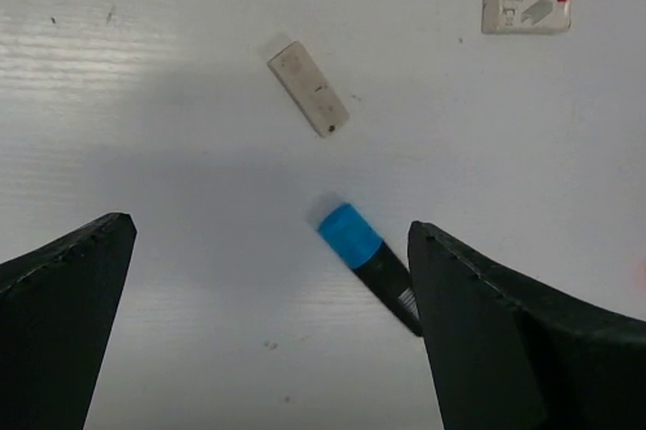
Question: Measure the gap from the fingertips to the small white eraser seen at x=295, y=69.
A: 10.7 inches
B: 5.9 inches
Answer: B

